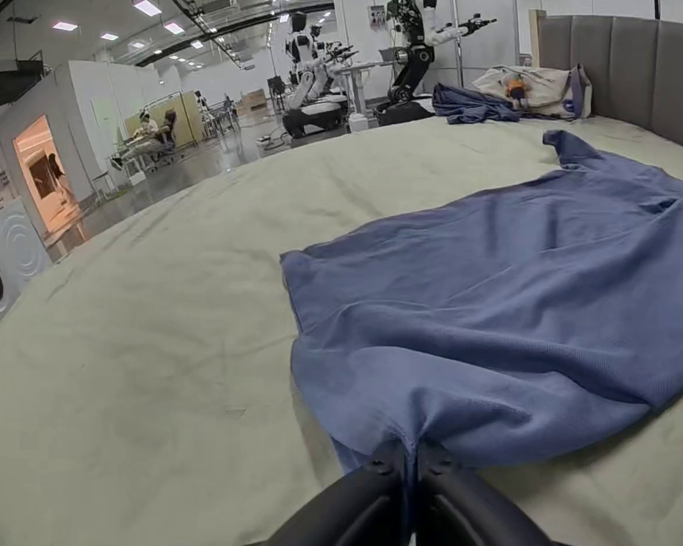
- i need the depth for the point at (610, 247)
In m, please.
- 0.218m
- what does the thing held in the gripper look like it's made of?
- It seems to be a soft ribbed or knitted fabric.
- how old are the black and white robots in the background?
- Can't tell from the photo.
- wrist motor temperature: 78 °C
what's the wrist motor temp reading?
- 78 °C
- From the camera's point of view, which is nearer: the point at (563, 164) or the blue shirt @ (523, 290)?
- the blue shirt @ (523, 290)
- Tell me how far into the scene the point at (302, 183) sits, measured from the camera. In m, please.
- 0.614m
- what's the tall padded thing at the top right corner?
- It looks like a grey upholstered headboard.
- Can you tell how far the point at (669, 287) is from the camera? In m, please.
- 0.167m
